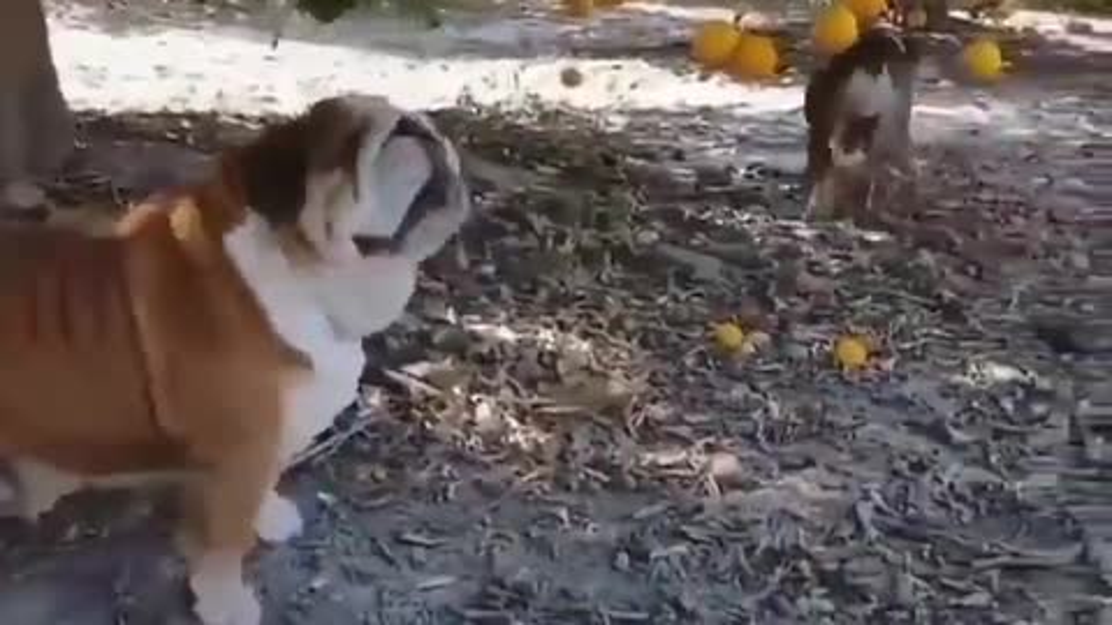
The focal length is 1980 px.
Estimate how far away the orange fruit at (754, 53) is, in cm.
195.9
